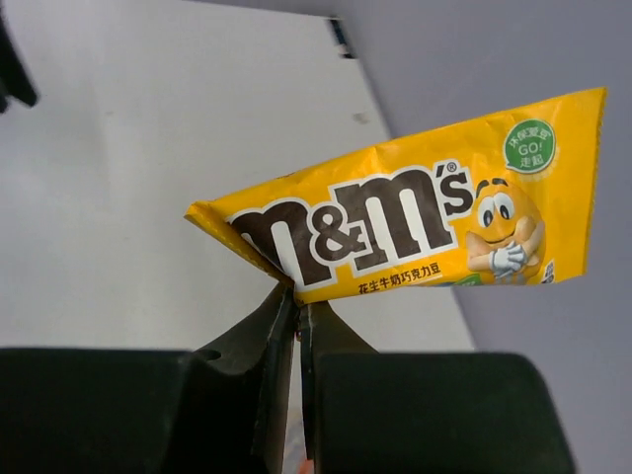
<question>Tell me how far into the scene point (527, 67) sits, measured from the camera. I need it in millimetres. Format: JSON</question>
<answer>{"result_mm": 515}</answer>
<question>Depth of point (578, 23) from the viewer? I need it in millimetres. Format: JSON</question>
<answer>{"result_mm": 455}</answer>
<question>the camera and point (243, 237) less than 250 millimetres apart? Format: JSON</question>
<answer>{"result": true}</answer>
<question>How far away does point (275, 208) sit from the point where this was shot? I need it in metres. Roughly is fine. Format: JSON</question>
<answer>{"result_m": 0.12}</answer>
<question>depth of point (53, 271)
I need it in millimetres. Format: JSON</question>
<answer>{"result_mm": 461}</answer>
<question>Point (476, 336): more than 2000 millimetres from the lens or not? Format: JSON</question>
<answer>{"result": false}</answer>
